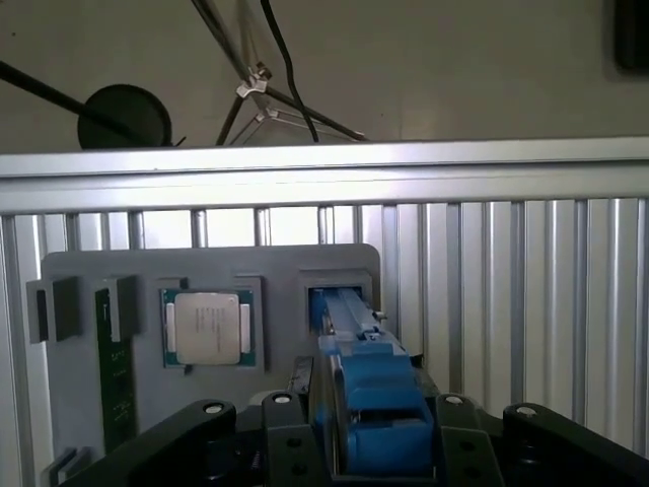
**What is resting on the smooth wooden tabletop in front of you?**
The tabletop isn't smooth wood but ridged silver metal, and a grey holder with computer parts is resting on it.

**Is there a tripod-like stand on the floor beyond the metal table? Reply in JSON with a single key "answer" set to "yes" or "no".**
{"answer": "yes"}

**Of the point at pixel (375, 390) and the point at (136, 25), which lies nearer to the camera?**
It's the point at pixel (375, 390).

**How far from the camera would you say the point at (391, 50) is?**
Estimated at 1.056 m.

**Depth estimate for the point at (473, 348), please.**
Its depth is about 0.254 m.

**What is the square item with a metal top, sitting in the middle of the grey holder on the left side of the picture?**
It is a computer processor chip with a silver metal lid.

